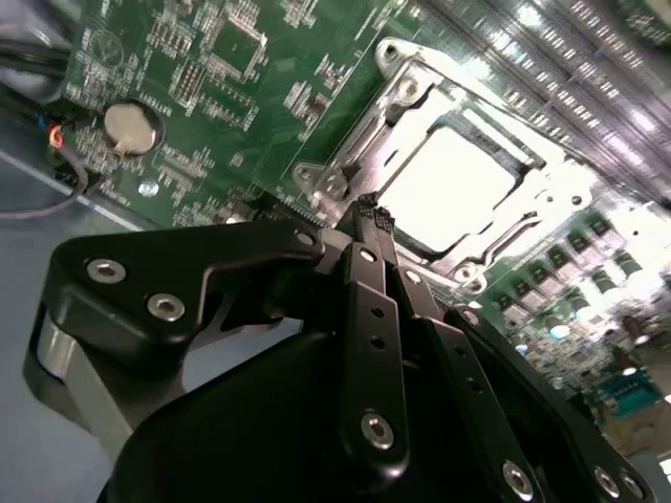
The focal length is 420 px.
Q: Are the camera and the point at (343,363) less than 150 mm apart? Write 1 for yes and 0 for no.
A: 1
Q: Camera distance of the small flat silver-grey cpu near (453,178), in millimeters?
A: It's about 157 mm away.
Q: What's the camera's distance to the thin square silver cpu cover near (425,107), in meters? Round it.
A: It's roughly 0.14 m from the lens.
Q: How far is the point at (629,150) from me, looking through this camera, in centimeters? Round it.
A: 15 cm, roughly.
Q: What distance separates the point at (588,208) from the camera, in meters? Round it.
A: Around 0.17 m.
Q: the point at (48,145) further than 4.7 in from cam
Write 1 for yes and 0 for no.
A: 1
